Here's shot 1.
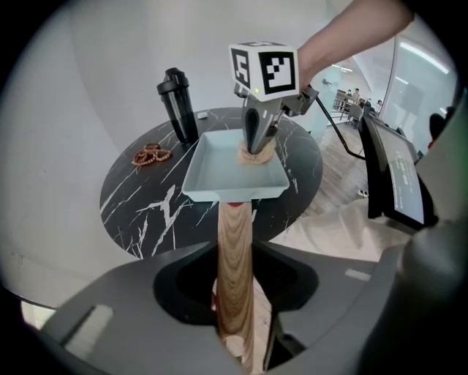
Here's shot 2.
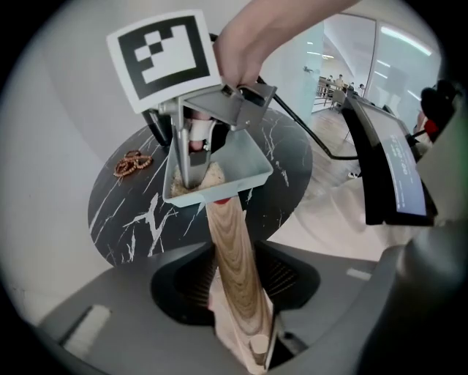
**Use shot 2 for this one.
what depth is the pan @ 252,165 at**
approx. 20.1 centimeters

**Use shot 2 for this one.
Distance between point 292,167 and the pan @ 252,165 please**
approx. 7.8 centimeters

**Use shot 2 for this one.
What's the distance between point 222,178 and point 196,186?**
approx. 4.2 centimeters

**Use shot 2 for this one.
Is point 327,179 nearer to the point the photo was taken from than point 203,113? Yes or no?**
no

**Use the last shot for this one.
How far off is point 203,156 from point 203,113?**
approx. 4.8 centimeters

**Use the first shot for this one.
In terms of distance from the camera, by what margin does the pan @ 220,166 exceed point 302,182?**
approx. 4.1 centimeters

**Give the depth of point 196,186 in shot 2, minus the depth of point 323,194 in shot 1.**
-78.7 centimeters

